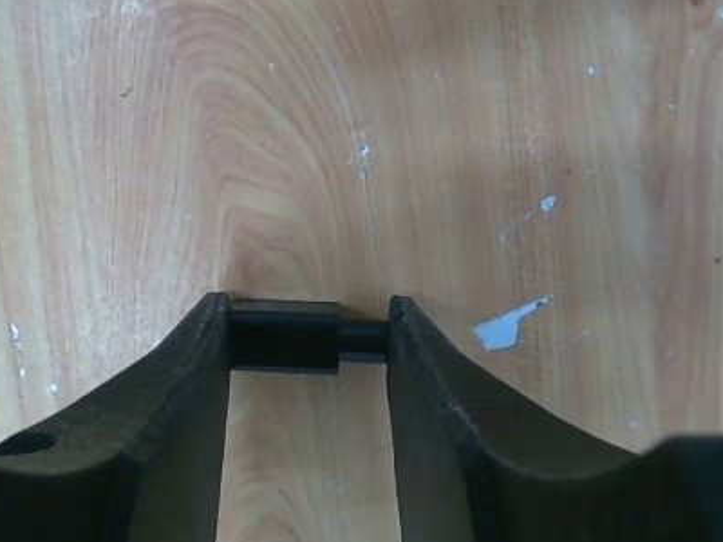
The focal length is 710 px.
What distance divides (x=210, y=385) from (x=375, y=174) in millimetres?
60

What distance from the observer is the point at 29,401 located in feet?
0.52

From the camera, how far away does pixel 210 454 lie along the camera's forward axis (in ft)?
0.36

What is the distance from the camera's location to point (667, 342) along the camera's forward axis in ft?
0.51

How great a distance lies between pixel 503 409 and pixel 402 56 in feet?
0.27

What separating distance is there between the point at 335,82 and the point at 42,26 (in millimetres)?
63

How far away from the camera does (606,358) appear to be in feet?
0.52

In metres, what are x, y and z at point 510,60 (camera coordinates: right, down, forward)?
(0.030, -0.043, 0.143)

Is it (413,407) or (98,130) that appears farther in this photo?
(98,130)

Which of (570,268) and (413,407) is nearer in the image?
(413,407)

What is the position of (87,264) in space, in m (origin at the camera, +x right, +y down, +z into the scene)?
(-0.060, -0.001, 0.151)

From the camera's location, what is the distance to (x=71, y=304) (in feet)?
0.50

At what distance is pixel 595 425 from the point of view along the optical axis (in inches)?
6.31

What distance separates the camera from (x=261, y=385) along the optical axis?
0.515 ft

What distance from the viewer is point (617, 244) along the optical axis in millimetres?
152

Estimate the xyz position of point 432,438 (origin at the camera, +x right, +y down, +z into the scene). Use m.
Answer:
(0.009, 0.021, 0.092)

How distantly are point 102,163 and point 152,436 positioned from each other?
86 mm

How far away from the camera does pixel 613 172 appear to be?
5.83 inches

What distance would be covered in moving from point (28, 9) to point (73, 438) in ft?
0.34

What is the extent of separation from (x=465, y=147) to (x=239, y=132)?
47 mm

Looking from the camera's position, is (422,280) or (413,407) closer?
(413,407)
